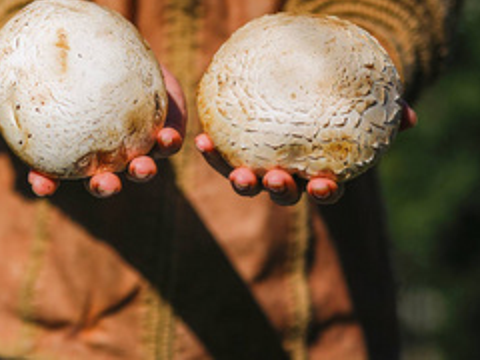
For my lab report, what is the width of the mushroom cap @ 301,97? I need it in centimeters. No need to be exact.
My estimate is 12 cm.
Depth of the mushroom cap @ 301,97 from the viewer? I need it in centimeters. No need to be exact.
It's 88 cm away.
